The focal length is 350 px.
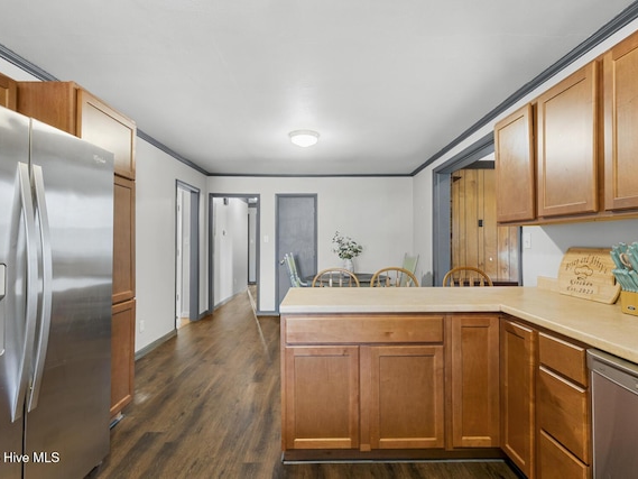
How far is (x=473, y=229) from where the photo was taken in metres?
4.62

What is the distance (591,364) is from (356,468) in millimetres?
1298

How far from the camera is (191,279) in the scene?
5220 millimetres

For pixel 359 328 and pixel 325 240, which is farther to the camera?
pixel 325 240

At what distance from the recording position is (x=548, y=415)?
150 centimetres

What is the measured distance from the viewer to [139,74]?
7.71 feet

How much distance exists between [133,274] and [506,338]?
2418 mm

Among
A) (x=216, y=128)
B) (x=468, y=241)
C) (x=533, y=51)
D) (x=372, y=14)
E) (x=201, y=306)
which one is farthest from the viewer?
(x=201, y=306)

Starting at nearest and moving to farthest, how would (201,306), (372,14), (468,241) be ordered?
(372,14) < (468,241) < (201,306)

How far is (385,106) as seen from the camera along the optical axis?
9.56ft

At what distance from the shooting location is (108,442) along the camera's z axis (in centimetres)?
190

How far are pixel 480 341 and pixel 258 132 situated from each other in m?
2.83

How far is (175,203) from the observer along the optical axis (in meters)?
4.50

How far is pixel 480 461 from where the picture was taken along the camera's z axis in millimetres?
1966

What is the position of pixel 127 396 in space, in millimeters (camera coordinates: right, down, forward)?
(-1314, 1075, 2360)

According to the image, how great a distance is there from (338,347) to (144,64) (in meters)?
2.13

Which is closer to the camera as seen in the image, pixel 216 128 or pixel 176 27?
pixel 176 27

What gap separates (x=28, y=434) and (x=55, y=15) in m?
1.95

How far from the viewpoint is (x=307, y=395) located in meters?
1.88

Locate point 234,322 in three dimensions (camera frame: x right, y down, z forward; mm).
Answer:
(-1272, 1254, 5216)

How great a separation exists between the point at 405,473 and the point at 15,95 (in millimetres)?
2919

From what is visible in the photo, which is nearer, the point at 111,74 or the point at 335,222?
the point at 111,74

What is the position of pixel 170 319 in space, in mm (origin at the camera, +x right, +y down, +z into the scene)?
(-1884, 1013, 4389)
